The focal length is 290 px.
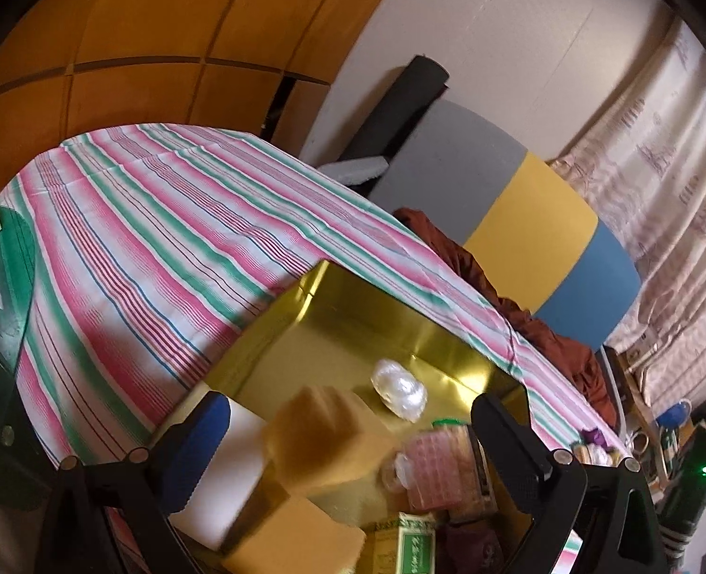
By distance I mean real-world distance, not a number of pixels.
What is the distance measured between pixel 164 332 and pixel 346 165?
0.681 metres

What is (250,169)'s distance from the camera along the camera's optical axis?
0.471 meters

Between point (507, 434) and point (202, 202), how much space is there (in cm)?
40.8

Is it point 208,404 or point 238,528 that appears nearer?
point 208,404

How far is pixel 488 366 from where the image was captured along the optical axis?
0.287m

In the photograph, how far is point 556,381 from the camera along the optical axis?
0.441 metres

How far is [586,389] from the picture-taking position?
60.5 cm

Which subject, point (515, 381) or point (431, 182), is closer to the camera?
point (515, 381)

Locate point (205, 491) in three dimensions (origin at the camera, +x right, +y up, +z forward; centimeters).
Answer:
(-8.4, -11.4, 11.8)

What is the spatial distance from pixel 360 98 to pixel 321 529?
1437 mm

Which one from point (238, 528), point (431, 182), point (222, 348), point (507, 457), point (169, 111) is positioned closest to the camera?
point (507, 457)

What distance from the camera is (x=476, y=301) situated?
45.8cm

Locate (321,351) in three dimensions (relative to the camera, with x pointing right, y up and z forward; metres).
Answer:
(-0.029, -0.061, 0.266)

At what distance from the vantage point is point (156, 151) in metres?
0.393

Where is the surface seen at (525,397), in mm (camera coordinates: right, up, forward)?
(193, -119, 265)

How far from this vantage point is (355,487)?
0.182m

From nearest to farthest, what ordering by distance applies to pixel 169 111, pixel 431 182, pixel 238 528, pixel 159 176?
pixel 238 528 < pixel 159 176 < pixel 169 111 < pixel 431 182

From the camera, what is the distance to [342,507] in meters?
0.165

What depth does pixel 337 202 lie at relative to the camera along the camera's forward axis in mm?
504

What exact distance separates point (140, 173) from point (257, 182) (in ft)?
0.659

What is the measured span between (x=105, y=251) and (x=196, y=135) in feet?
1.352

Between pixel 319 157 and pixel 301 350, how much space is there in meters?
1.310

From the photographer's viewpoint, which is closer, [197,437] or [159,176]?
[197,437]
